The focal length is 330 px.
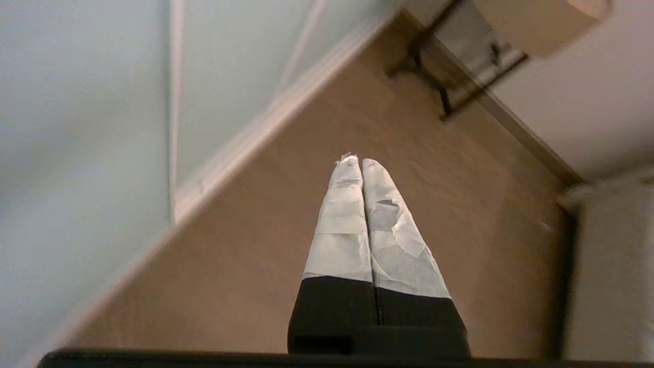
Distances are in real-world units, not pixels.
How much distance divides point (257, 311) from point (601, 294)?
3.989 feet

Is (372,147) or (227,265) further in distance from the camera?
(372,147)

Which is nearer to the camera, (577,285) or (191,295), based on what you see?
(191,295)

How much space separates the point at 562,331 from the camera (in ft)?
3.947

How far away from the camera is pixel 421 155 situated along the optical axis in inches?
51.92

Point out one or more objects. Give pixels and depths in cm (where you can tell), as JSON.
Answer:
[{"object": "door", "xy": [76, 102]}, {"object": "dark metal furniture leg", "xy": [445, 105], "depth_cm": 147.3}]

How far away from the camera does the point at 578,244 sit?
141.9 cm

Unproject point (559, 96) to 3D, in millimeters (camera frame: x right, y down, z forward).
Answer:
(1001, -394, 1408)

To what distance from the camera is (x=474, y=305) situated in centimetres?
111.8

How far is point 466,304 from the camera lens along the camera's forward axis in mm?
1107

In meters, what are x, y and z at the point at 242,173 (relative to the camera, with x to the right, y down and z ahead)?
(-0.263, -0.041, 1.006)

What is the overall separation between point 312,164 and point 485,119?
987 mm

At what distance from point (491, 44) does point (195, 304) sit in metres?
1.473

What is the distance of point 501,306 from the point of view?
45.77 inches

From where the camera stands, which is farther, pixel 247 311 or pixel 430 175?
pixel 430 175

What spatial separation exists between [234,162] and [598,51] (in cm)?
140.3

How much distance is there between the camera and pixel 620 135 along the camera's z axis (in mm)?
1387

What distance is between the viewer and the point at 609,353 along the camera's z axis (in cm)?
100.7
